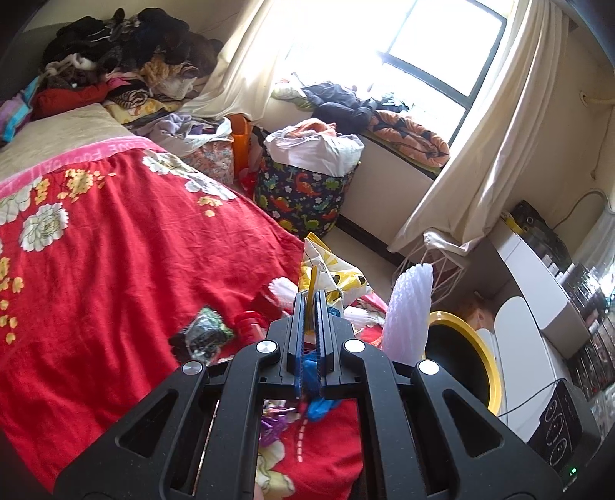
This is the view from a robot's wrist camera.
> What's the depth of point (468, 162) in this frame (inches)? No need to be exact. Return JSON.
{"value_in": 39}
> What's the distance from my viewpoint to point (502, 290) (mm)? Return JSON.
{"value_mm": 1165}
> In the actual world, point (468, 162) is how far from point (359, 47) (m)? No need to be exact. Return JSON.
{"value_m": 1.53}
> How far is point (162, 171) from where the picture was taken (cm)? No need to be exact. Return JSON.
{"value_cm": 43}
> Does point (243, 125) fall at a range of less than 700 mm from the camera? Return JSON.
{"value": false}
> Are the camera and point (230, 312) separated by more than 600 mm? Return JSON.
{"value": false}
